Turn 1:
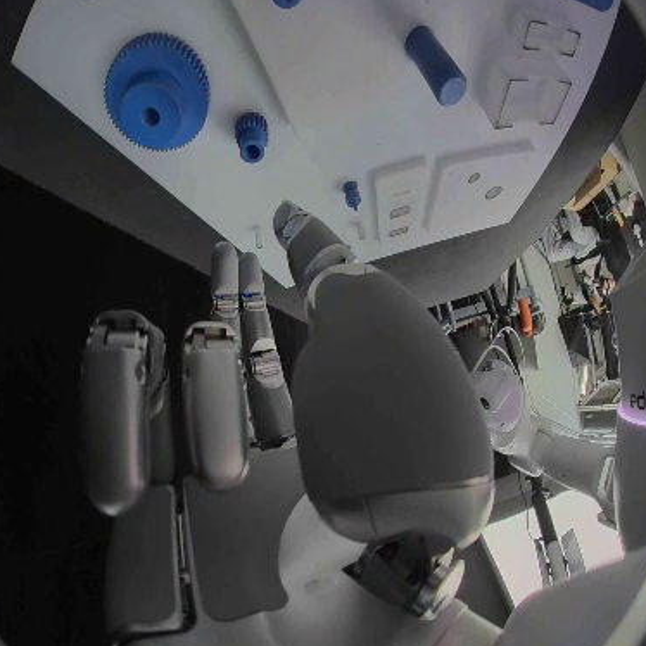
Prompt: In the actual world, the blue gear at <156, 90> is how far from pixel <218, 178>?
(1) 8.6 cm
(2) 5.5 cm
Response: 1

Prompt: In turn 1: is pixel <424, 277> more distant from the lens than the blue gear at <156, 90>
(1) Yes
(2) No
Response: 1

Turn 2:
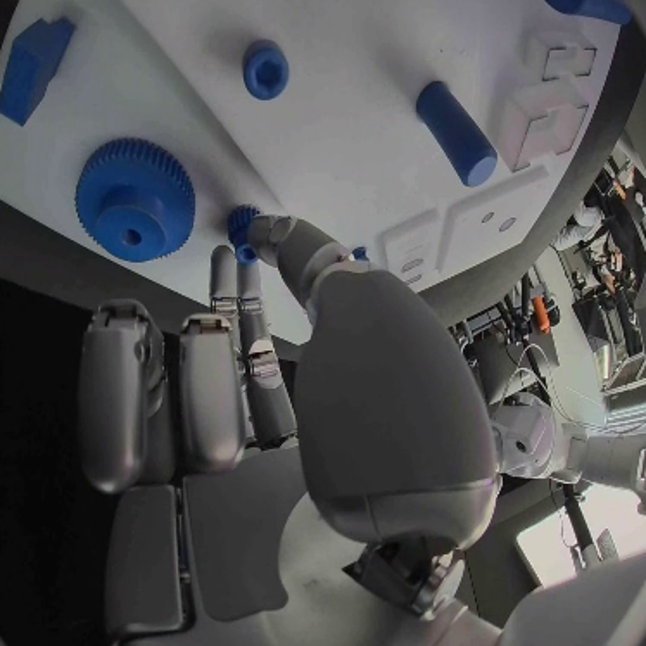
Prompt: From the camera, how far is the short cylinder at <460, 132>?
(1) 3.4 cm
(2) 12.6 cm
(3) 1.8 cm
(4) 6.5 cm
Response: 4

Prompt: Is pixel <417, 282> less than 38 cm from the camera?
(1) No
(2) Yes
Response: 2

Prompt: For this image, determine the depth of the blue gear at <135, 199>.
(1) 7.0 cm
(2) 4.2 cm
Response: 1

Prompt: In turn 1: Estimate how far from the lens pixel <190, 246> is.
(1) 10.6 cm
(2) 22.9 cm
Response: 2

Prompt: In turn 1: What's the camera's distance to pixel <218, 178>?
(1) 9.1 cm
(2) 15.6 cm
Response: 2

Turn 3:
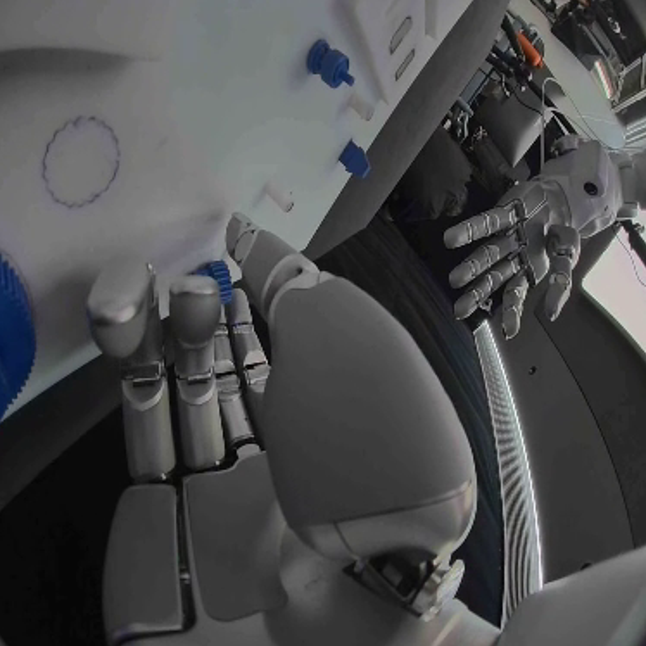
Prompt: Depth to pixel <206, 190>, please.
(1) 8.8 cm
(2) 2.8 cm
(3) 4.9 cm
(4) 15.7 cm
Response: 1

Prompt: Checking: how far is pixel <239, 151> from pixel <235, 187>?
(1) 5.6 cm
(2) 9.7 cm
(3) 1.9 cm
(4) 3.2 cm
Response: 3

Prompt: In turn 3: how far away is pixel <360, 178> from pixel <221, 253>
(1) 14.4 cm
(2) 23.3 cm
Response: 2

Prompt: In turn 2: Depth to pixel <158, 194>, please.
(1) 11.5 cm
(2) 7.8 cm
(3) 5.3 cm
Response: 2

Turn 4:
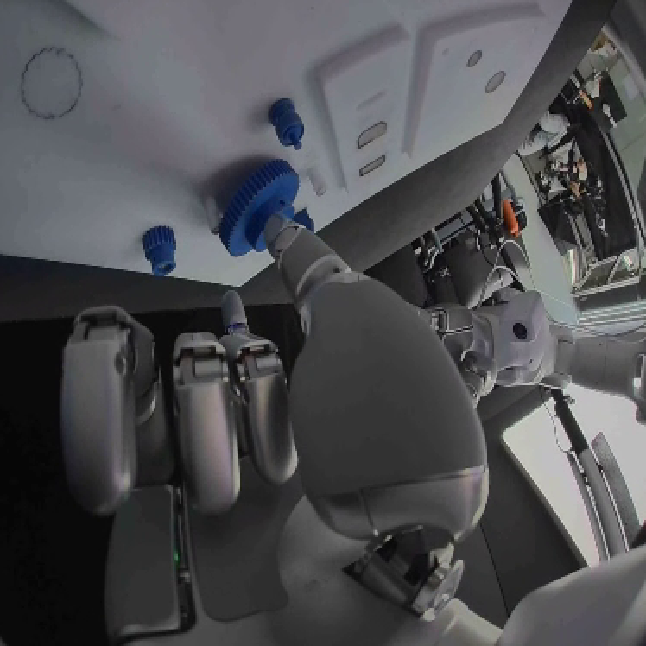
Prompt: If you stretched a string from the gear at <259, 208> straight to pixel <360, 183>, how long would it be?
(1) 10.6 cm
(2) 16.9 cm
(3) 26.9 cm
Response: 1

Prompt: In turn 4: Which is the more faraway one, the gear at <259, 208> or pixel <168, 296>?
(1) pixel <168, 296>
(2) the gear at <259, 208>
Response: 1

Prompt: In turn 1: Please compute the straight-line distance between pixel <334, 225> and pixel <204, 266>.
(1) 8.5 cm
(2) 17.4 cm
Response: 2

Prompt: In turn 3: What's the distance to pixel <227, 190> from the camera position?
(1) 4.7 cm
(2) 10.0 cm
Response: 2

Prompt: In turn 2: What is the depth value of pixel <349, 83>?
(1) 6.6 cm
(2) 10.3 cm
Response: 1

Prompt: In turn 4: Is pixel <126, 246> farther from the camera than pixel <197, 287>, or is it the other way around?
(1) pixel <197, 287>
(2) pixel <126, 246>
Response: 1

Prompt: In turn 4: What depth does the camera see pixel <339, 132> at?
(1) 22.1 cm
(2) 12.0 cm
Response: 2

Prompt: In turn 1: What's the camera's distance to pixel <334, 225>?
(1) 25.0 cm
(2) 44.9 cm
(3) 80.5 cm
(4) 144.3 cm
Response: 1

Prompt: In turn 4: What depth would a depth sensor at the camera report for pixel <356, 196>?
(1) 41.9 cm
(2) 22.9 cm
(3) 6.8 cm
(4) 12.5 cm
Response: 2

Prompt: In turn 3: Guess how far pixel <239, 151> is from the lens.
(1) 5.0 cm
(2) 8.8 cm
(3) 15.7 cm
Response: 2

